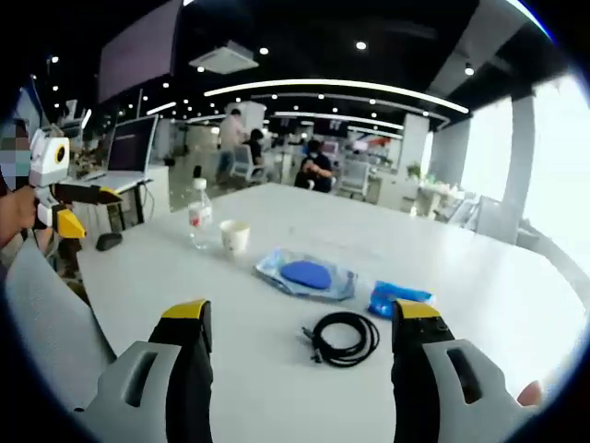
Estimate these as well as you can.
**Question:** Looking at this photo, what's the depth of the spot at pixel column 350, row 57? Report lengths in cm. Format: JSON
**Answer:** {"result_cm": 245.4}

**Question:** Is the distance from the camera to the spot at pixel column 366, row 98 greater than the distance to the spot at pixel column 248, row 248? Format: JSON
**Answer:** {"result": true}

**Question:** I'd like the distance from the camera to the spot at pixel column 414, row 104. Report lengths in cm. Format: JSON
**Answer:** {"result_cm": 391.7}

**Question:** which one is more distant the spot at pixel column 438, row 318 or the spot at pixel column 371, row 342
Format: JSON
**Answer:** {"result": "spot at pixel column 371, row 342"}

